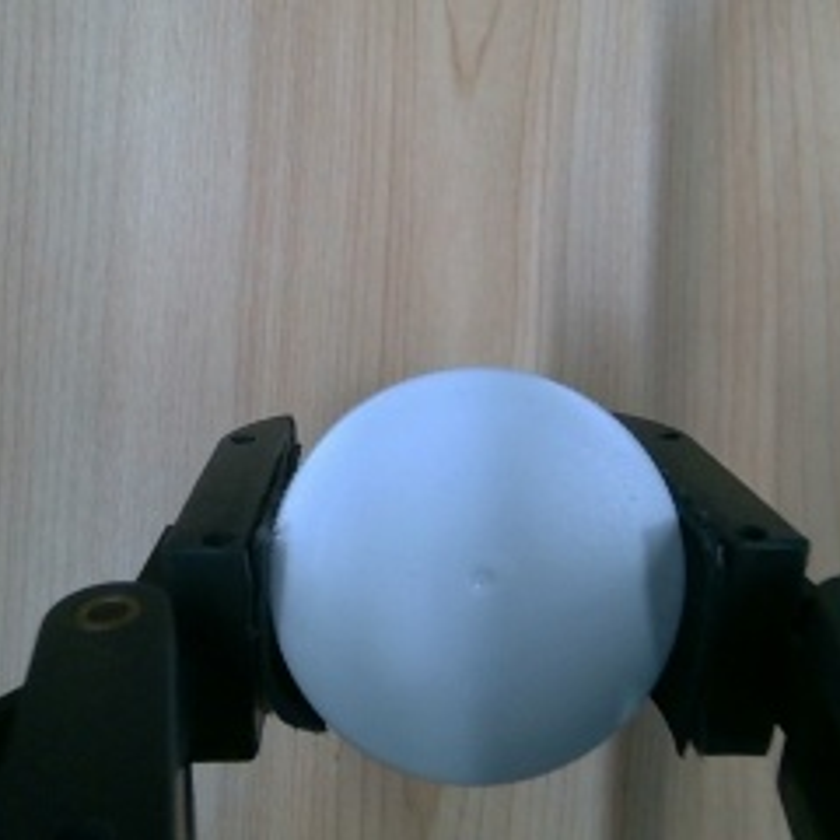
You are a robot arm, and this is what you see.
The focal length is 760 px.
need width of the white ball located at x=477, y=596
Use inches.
1.7
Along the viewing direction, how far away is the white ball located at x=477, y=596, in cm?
7.6
